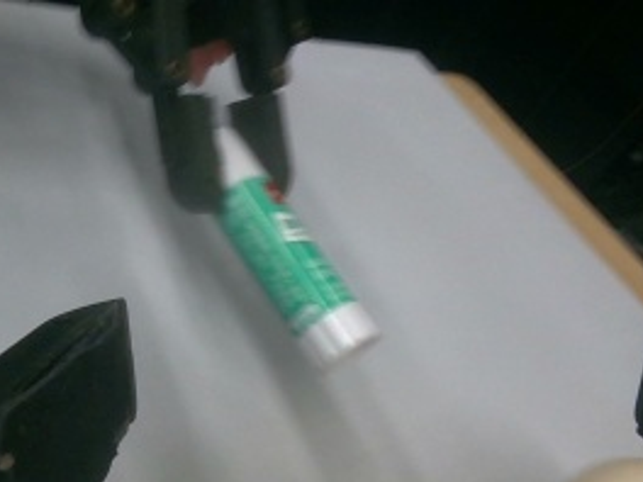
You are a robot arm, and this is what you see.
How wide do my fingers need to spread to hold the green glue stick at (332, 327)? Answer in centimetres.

2.3 centimeters

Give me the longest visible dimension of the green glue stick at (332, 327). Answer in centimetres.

7.9 centimeters

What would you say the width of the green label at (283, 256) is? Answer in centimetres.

2.2 centimeters

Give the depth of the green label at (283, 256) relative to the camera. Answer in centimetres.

17.5 centimeters

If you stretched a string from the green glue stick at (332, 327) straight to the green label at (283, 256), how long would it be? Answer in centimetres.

2.9 centimeters

